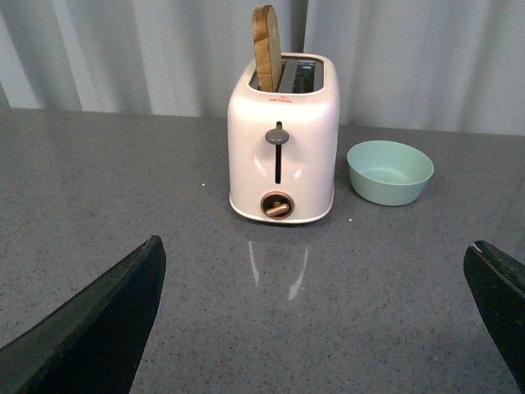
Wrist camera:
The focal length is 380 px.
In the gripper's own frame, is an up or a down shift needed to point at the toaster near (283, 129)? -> down
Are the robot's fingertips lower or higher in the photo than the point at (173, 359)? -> higher
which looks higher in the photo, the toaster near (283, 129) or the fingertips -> the toaster near (283, 129)
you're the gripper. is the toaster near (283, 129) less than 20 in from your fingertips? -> yes
